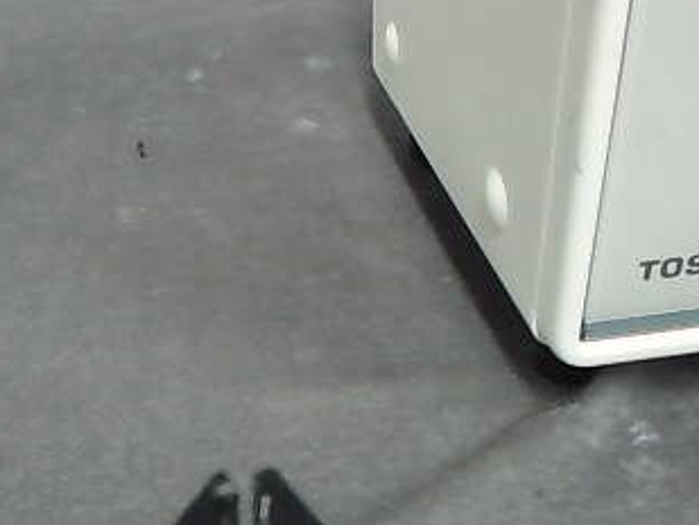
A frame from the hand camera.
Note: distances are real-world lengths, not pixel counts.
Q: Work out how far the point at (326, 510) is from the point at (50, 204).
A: Taking depth into account, the point at (326, 510) and the point at (50, 204) are 20.0 centimeters apart.
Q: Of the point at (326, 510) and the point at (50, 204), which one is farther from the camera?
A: For the point at (50, 204) versus the point at (326, 510), the deeper object is the point at (50, 204).
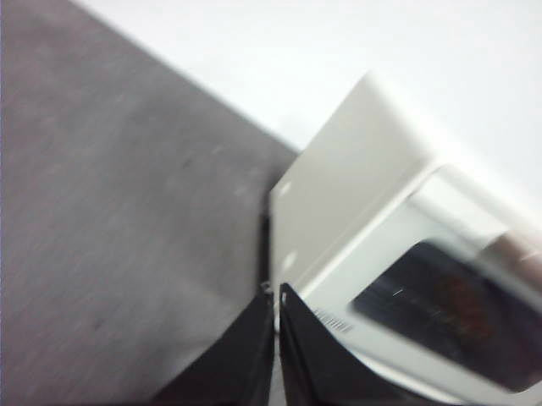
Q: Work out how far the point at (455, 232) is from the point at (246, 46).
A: Taking depth into account, the point at (455, 232) and the point at (246, 46) are 51.3 centimeters apart.
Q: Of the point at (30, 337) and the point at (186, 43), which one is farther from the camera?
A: For the point at (186, 43) versus the point at (30, 337), the deeper object is the point at (186, 43).
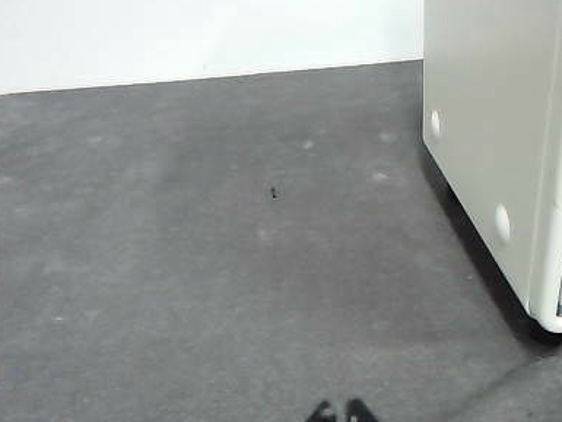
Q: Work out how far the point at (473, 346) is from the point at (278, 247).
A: Taking depth into account, the point at (473, 346) and the point at (278, 247) are 14.1 centimeters apart.
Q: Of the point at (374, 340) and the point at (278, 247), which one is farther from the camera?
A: For the point at (278, 247) versus the point at (374, 340), the deeper object is the point at (278, 247).
